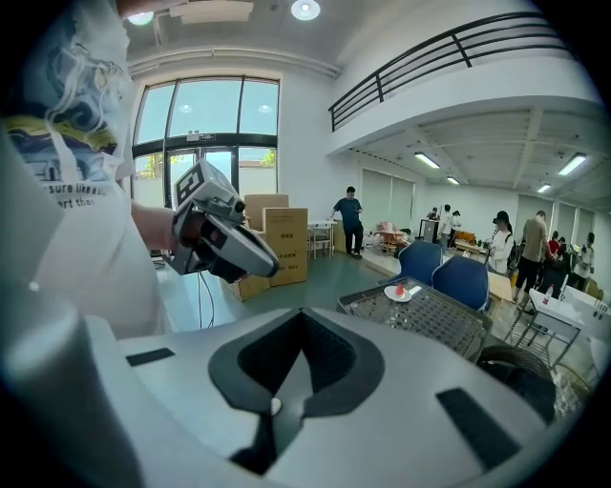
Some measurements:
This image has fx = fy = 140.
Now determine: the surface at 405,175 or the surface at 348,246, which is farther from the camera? The surface at 405,175.
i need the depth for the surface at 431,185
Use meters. 4.80 m.
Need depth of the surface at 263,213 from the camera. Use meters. 1.72 m.
